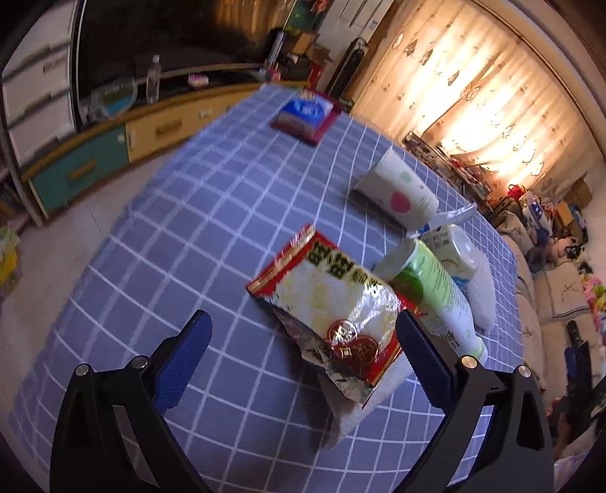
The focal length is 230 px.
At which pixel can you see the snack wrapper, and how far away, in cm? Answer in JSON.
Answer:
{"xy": [333, 315], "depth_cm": 11.8}

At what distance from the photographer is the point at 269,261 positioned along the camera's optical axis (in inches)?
6.02

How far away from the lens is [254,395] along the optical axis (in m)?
0.105

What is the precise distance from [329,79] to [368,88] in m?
0.612

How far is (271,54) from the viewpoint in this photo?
1269mm

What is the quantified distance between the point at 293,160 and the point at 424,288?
6.72 inches

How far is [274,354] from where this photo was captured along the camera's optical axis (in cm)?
12.3

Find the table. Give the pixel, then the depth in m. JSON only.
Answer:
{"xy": [171, 235], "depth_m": 0.133}

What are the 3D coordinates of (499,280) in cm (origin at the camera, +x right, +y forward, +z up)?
(34.8, 29.7, -5.2)

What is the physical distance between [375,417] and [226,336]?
4.36 inches

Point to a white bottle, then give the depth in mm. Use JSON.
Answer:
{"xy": [455, 254], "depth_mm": 183}

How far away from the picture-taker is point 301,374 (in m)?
0.121

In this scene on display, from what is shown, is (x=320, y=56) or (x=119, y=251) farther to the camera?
(x=320, y=56)

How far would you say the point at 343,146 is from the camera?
0.921ft

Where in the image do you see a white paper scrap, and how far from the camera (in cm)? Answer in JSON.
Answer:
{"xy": [360, 410], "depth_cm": 10.8}

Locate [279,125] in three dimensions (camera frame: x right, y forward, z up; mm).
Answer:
(-26, 255, 152)

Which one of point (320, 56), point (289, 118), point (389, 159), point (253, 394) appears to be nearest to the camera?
point (253, 394)

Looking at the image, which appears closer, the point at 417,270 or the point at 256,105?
the point at 417,270

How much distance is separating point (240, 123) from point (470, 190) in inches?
102.28

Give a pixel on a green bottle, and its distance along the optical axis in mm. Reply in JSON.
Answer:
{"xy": [432, 292], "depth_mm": 132}

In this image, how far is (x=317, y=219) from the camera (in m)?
0.191

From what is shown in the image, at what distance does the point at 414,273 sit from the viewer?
13.2 cm

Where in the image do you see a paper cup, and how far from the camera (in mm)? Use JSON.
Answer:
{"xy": [398, 190], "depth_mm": 206}
